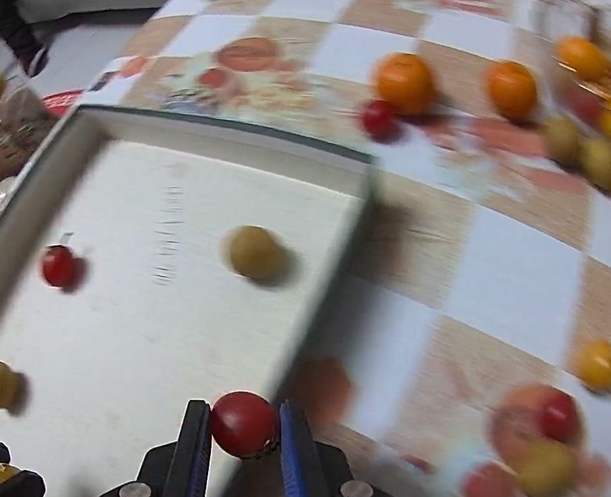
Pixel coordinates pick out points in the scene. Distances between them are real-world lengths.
Point (44, 278) and point (238, 214) are 11.9 centimetres apart.
The range from the camera to point (190, 487) is 7.4 centimetres.
The distance from the camera to point (238, 214) comes out to 21.8 centimetres.
Relative to the camera, point (22, 138) sits at a depth of 47.0 centimetres.
Point (323, 473) lies at roughly 8.3 centimetres from the camera.
The depth of point (471, 377) exceeds that of point (314, 491) by 9.1 centimetres.
